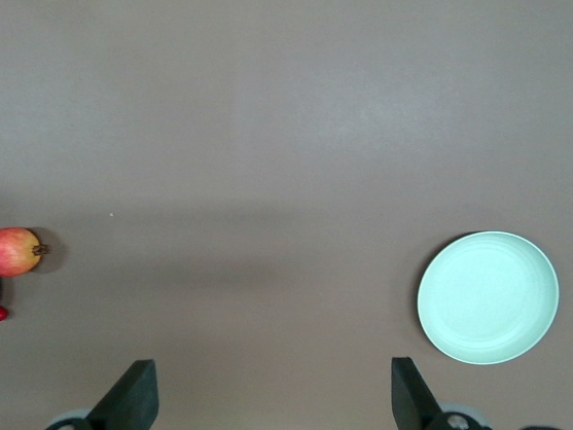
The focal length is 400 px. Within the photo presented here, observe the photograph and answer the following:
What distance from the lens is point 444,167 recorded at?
617 mm

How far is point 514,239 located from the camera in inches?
24.06

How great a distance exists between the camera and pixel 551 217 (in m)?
0.62

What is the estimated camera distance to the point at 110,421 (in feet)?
0.38

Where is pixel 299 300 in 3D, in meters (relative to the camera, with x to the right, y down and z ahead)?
(0.023, 0.144, 0.665)

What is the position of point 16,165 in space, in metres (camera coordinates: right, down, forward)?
(-0.438, -0.081, 0.659)

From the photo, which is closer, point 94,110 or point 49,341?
point 94,110

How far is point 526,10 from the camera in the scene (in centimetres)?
57.4

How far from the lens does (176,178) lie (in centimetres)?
64.7

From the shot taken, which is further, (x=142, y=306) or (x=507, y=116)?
(x=142, y=306)

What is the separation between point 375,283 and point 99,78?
0.55 m

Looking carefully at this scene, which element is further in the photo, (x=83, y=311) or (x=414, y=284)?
(x=83, y=311)

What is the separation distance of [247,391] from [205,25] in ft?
1.99

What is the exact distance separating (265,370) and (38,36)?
65.0 centimetres

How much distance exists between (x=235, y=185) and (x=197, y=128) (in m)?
0.11

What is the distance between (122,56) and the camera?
24.50 inches

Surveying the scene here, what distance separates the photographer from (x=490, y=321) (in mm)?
643

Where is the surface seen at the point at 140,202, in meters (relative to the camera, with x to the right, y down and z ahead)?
(-0.237, -0.021, 0.656)

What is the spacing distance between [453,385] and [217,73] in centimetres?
64.9

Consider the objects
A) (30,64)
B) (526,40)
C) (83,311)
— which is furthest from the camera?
(83,311)

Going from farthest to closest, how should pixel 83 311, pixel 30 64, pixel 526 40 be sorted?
pixel 83 311, pixel 30 64, pixel 526 40

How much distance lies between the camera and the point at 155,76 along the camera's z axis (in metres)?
0.62

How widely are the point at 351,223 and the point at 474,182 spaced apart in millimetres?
205
